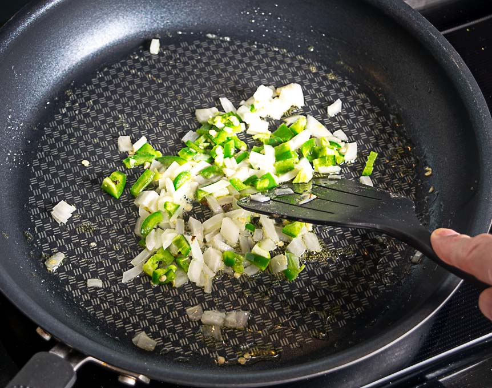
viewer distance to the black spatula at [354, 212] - 52.2cm
